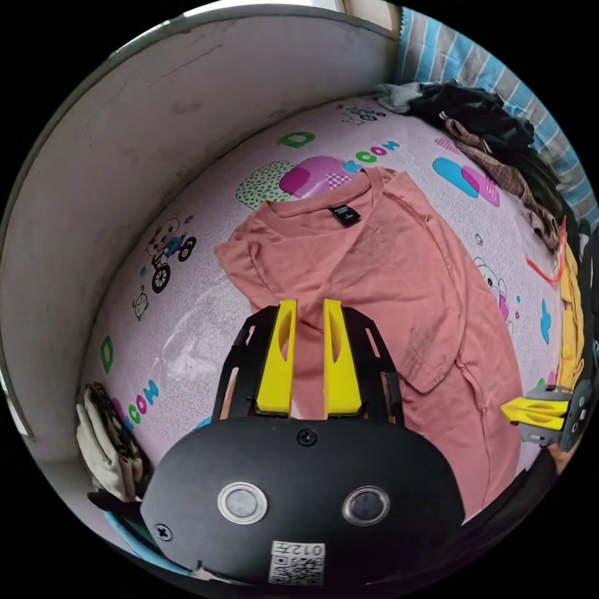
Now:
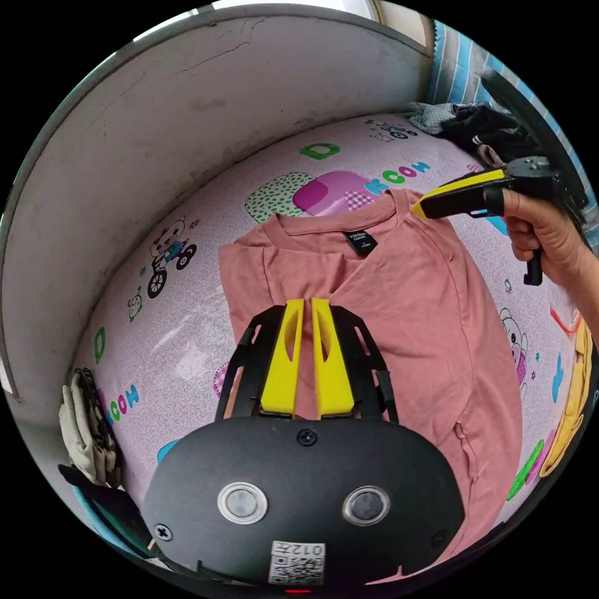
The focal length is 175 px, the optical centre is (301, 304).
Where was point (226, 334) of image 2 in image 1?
[240, 307]
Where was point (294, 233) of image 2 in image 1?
[287, 215]
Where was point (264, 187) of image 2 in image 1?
[251, 177]
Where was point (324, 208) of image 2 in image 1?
[308, 190]
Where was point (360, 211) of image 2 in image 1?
[340, 189]
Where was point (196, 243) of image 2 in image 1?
[194, 235]
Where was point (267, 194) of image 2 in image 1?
[254, 183]
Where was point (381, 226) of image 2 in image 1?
[359, 199]
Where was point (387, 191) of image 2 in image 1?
[361, 170]
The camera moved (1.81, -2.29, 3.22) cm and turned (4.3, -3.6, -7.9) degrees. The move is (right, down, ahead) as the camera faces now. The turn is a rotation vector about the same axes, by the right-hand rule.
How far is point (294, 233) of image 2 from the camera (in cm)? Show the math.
In image 1: (287, 215)
Lens distortion: too large to triangulate
Depth by eye ≈ 19.2 cm
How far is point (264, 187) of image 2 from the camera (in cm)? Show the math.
In image 1: (251, 177)
Lens distortion: too large to triangulate
Depth by eye ≈ 24.9 cm
